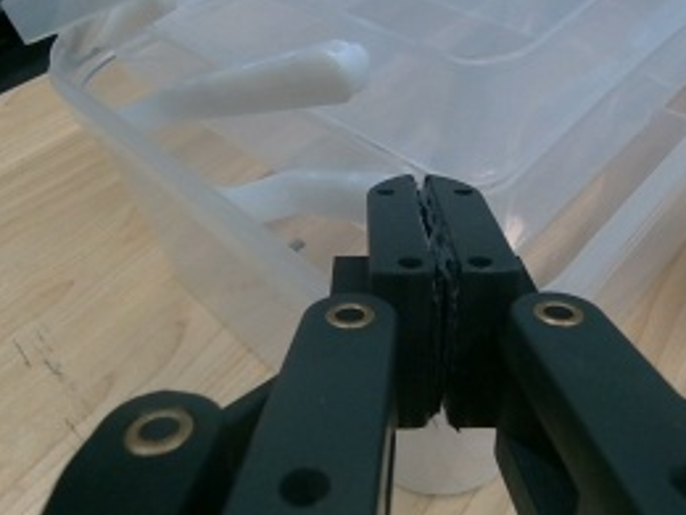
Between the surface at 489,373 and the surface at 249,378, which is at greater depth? surface at 249,378
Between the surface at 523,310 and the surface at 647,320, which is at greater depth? surface at 647,320
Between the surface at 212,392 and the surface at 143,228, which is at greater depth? surface at 143,228
